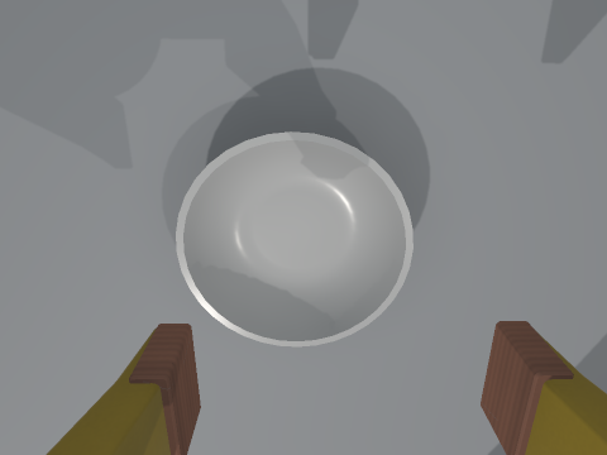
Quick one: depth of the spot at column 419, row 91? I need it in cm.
approx. 16.8cm
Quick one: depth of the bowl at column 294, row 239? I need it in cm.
approx. 19.0cm
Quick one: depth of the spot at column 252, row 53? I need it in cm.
approx. 16.4cm
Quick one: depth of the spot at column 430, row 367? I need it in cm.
approx. 22.3cm
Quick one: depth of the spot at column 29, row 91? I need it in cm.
approx. 17.0cm
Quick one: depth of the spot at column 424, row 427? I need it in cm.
approx. 24.0cm
